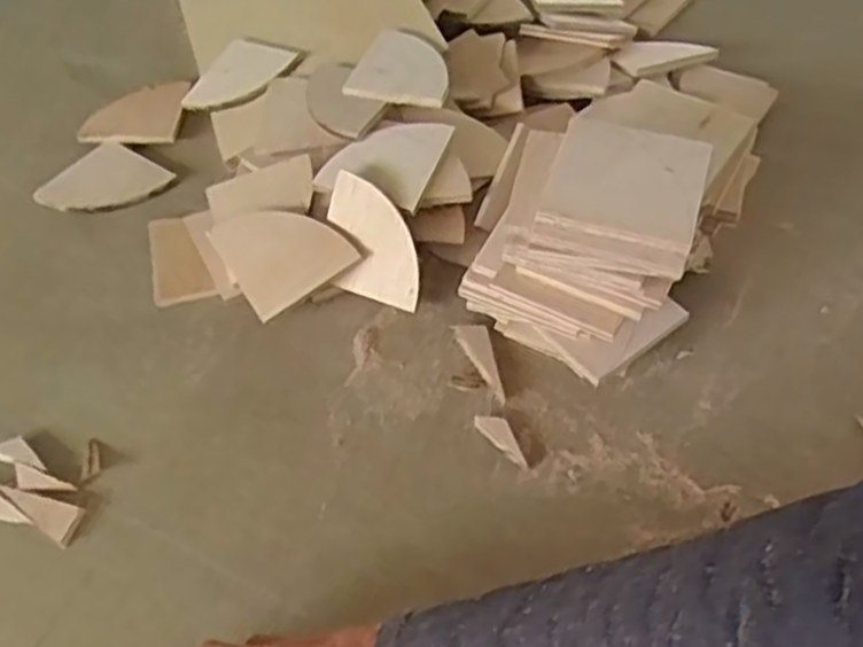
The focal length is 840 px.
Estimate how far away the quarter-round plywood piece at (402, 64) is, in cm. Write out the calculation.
Endpoints: (342, 87), (448, 87)
Physical size ≈ 10.2 cm
Size in pixels = 448 - 342 = 106 px
Depth = focal length · physical size / size in pixels = 840 · 10.2 / 106 = 80.8 cm
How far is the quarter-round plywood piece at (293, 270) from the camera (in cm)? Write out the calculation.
Endpoints: (249, 304), (347, 239)
Physical size ≈ 10.1 cm
Size in pixels = √((347 - 249)² + (304 - 239)²) = 118 px
Depth = focal length · physical size / size in pixels = 840 · 10.1 / 118 = 71.9 cm
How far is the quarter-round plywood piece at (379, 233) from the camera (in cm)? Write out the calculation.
Endpoints: (340, 170), (413, 312)
Physical size ≈ 13.7 cm
Size in pixels = √((413 - 340)² + (312 - 170)²) = 160 px
Depth = focal length · physical size / size in pixels = 840 · 13.7 / 160 = 71.9 cm
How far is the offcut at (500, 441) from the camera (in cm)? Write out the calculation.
Endpoints: (475, 415), (528, 466)
Physical size ≈ 5.7 cm
Size in pixels = √((528 - 475)² + (466 - 415)²) = 74 px
Depth = focal length · physical size / size in pixels = 840 · 5.7 / 74 = 64.7 cm
